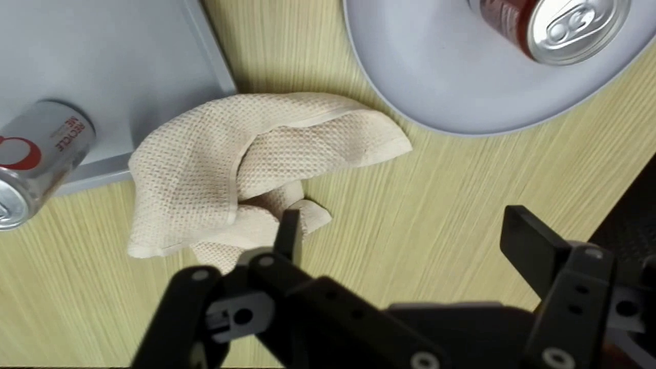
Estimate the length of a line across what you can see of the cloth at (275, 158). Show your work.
True size ≈ 24.1 cm
Opposite edges: (131, 228), (376, 111)
Apparent size = sqrt((376 - 131)^2 + (228 - 111)^2) = 272 px
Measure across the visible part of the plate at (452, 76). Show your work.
True size ≈ 23.0 cm
Opposite edges: (361, 68), (624, 68)
Apparent size = 624 - 361 = 263 px
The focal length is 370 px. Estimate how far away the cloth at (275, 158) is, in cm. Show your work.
Distance = focal length * true size / apparent size = 370 * 24.1 / 272 = 32.8 cm
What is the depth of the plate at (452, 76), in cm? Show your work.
Distance = focal length * true size / apparent size = 370 * 23.0 / 263 = 32.4 cm
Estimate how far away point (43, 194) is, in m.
0.275
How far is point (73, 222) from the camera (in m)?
0.415
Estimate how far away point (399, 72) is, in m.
0.321
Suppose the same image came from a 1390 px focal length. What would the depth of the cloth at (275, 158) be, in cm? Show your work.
Distance = focal length * true size / apparent size = 1390 * 24.1 / 272 = 123.2 cm
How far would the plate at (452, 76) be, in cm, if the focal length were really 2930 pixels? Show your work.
Distance = focal length * true size / apparent size = 2930 * 23.0 / 263 = 256.2 cm
